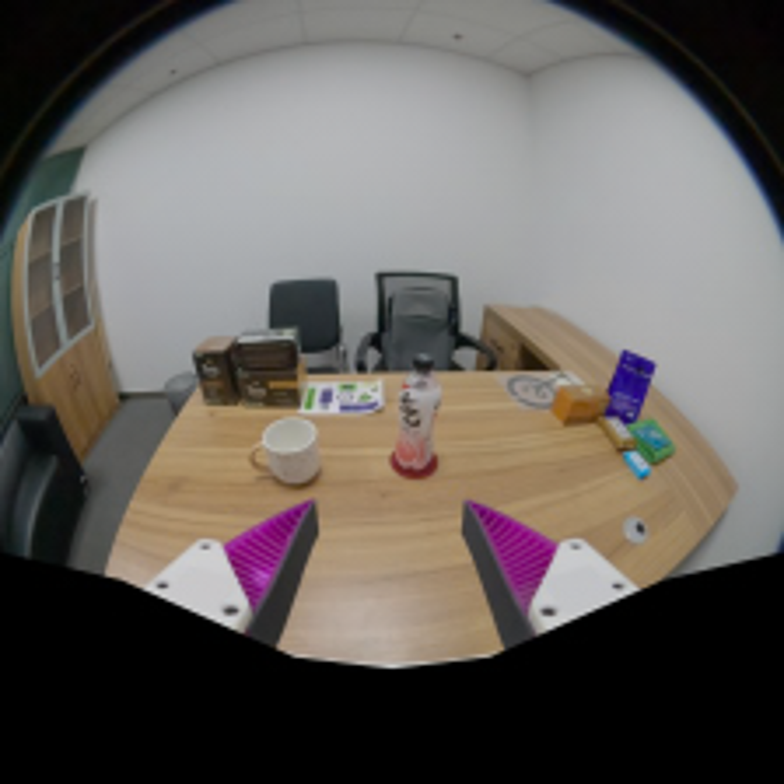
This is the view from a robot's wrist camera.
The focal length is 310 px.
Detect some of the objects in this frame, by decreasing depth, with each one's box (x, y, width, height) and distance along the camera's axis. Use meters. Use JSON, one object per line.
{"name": "gray trash bin", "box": [164, 371, 32, 45], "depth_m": 1.602}
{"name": "black office chair", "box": [270, 280, 80, 94], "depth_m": 1.518}
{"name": "wooden cabinet", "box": [476, 304, 74, 67], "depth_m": 1.445}
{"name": "black office chair", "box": [354, 273, 143, 98], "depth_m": 1.391}
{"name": "dark brown box", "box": [234, 360, 74, 46], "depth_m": 0.648}
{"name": "purple snack package", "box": [606, 350, 48, 74], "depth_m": 0.645}
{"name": "orange box", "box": [550, 385, 59, 39], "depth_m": 0.641}
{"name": "dark brown box", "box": [192, 336, 46, 70], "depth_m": 0.626}
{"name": "dark brown box", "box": [231, 329, 70, 42], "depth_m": 0.606}
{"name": "blue small package", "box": [623, 452, 28, 28], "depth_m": 0.525}
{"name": "white mug", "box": [248, 416, 70, 70], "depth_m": 0.519}
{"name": "clear plastic bottle", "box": [392, 354, 49, 126], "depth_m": 0.513}

